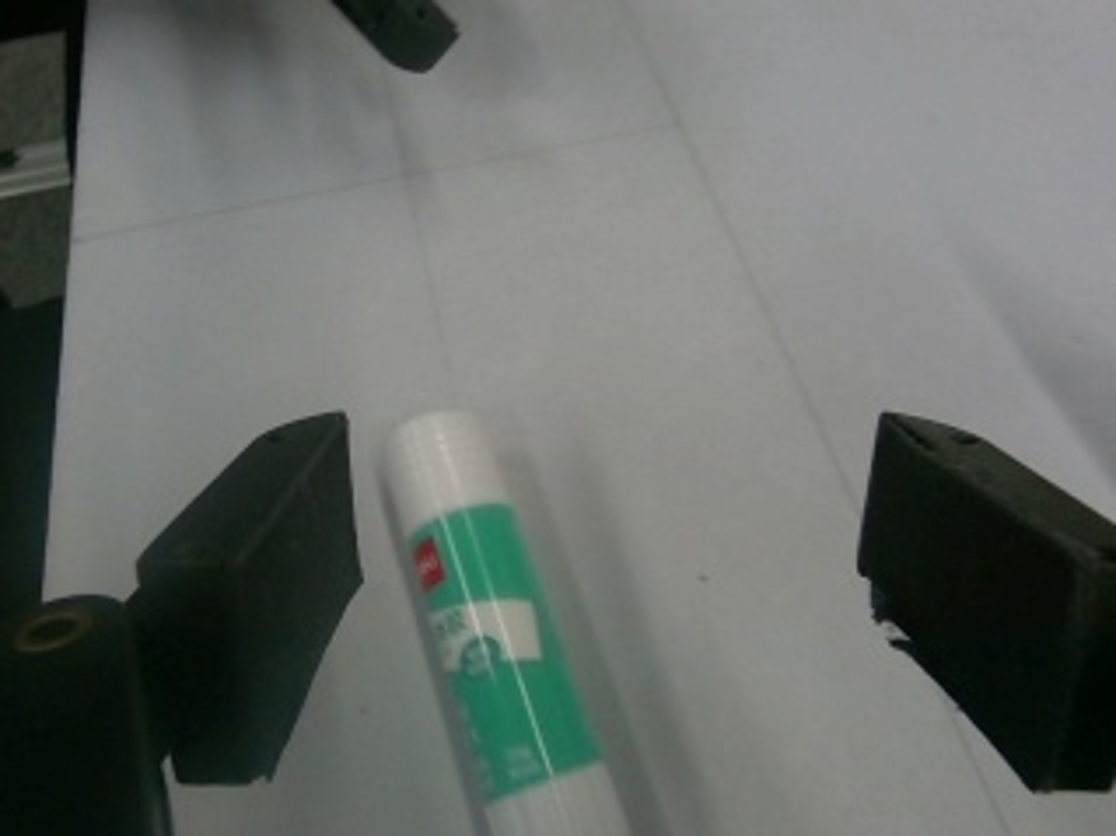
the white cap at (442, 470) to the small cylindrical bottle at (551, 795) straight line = 6.9 cm.
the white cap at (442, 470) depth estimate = 16.7 cm.
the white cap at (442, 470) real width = 2.4 cm.
